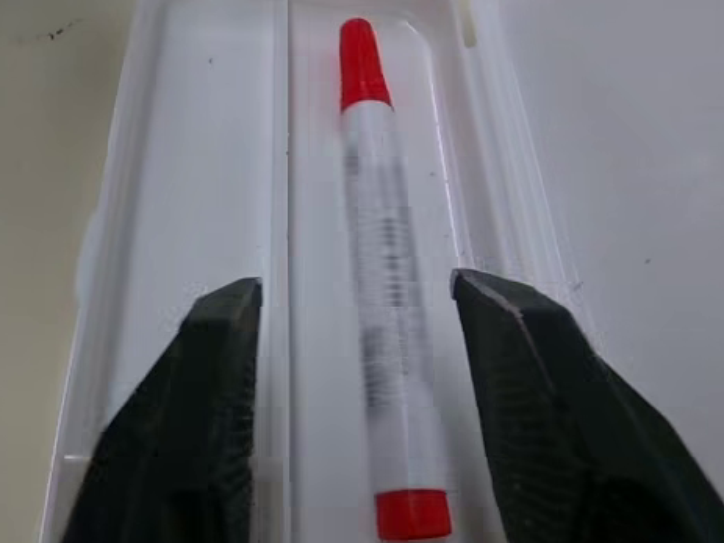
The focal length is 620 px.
Query: i need the depth for the red marker at <390, 280>
Use centimetres. Leave out the unit.
Result: 13.2
Query: how far between the red marker at <390, 280> and the surface at <316, 371>
Use centimetres. Leave out the unit.
Result: 2.4
Query: Determine the distance from the surface at <549, 409> to the surface at <429, 409>. Use centimetres. Leave out the unit.
Result: 5.4
